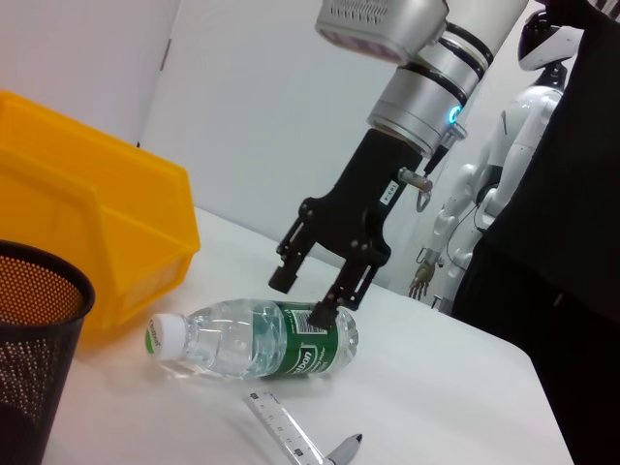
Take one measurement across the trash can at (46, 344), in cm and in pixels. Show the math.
Real size ≈ 9.6 cm
Edge pixels: (46, 253), (46, 442)
Size in pixels = 442 − 253 = 189 px
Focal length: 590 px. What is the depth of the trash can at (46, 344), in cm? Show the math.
Distance = focal length × real size / size in pixels = 590 × 9.6 / 189 = 30.0 cm
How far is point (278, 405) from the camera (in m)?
0.411
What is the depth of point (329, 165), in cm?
79.7
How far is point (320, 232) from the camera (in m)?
0.432
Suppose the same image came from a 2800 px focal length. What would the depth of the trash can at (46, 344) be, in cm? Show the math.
Distance = focal length × real size / size in pixels = 2800 × 9.6 / 189 = 142.2 cm
